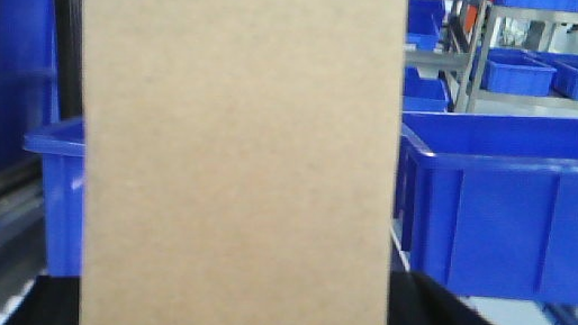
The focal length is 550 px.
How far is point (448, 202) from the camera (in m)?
0.61
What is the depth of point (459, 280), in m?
0.64
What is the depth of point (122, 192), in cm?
8.5
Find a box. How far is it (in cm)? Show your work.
Location: (235, 164)
Opposite edges: (85, 174), (393, 178)
Size in pixels = sqrt((393 - 85)**2 + (178 - 174)**2) = 308 px
True size ~ 4.7 cm
Distance = focal length * true size / size in pixels = 550 * 4.7 / 308 = 8.4 cm
